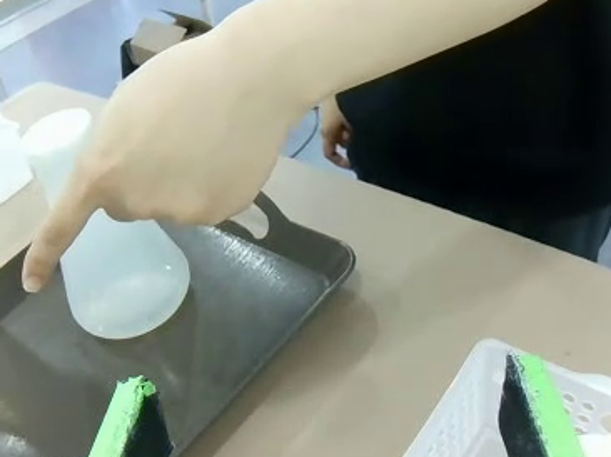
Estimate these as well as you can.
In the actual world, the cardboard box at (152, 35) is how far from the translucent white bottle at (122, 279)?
~80.9 inches
